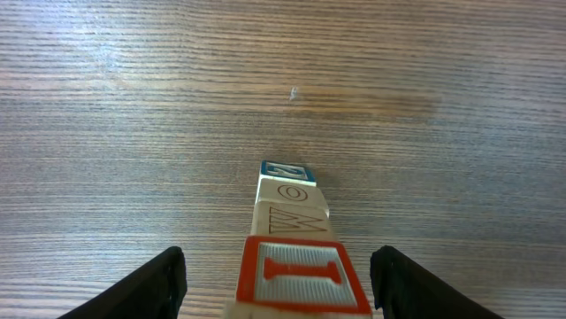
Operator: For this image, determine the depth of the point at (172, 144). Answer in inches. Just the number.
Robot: 6.7
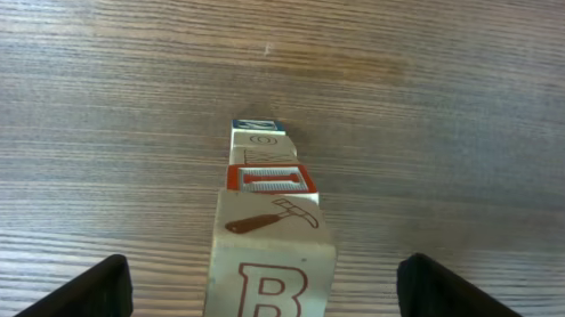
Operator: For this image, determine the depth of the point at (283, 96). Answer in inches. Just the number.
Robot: 8.9
